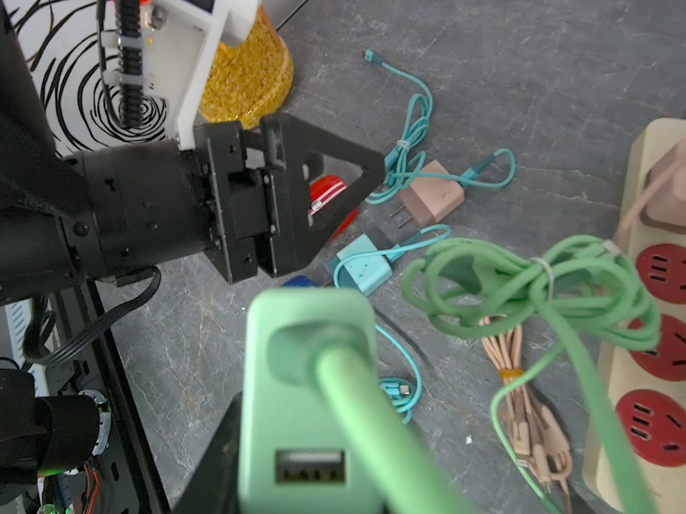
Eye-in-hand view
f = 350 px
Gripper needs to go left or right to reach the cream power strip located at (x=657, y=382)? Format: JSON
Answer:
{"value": "right"}
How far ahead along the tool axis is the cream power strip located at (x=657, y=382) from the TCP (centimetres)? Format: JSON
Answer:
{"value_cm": 8.6}
